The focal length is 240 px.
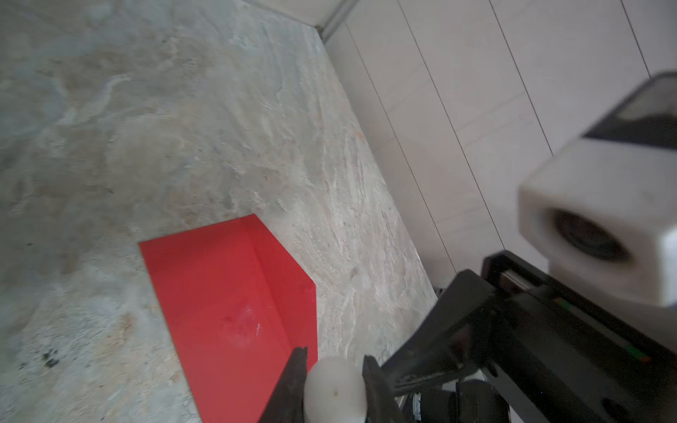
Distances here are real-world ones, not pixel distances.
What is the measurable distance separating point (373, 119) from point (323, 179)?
309 mm

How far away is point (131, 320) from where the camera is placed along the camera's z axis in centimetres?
20.7

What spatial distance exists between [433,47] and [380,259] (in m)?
0.447

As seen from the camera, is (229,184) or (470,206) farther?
(470,206)

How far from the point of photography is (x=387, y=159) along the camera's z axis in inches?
25.73

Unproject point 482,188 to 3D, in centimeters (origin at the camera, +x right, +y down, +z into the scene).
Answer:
(36.1, -7.8, 54.4)

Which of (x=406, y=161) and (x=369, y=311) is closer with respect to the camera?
(x=369, y=311)

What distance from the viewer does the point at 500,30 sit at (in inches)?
17.66

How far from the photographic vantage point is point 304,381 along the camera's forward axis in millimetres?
80

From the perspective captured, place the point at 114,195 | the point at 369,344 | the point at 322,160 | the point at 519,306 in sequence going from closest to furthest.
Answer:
the point at 519,306 → the point at 114,195 → the point at 369,344 → the point at 322,160

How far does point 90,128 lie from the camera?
8.90 inches

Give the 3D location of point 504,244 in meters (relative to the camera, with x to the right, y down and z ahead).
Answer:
(0.418, 0.043, 0.554)

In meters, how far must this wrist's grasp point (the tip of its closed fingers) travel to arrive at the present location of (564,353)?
0.096

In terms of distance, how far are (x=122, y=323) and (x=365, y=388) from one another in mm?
227

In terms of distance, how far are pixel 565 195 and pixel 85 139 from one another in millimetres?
336

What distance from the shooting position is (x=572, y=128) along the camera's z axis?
434 mm

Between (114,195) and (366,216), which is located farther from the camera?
(366,216)

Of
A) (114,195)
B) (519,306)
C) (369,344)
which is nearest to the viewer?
(519,306)

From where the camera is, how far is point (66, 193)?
7.96 inches

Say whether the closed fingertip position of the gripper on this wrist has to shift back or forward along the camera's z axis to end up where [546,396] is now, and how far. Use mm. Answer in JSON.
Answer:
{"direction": "forward", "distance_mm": 20}

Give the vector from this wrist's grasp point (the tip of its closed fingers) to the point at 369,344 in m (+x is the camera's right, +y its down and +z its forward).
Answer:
(0.074, 0.137, 0.305)

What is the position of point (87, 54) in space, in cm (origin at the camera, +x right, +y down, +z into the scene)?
(-24.4, -16.4, 24.2)

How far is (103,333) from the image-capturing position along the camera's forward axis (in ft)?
0.633

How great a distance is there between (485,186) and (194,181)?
1.911 feet

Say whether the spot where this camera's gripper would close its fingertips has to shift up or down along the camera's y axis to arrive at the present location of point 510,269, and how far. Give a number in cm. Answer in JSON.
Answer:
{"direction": "up", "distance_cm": 2.8}

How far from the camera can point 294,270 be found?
0.305 m

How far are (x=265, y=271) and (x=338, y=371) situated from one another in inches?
9.29
